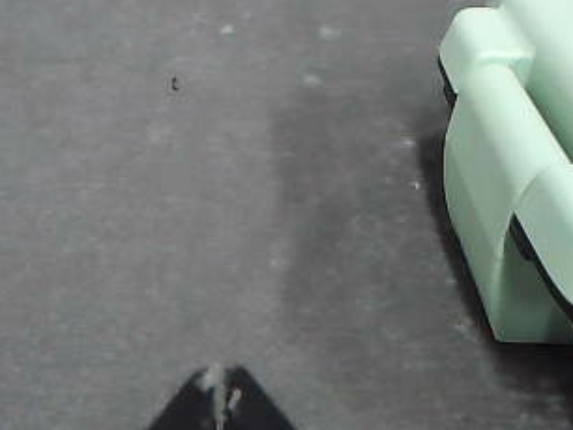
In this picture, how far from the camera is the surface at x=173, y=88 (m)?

approx. 0.455 m

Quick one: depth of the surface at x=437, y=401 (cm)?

approx. 28.6 cm

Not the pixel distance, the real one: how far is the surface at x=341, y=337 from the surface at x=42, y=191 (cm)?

approx. 14.9 cm

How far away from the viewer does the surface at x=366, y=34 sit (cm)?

approx. 53.3 cm

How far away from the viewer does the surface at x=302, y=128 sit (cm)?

approx. 42.9 cm

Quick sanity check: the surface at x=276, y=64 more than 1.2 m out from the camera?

no

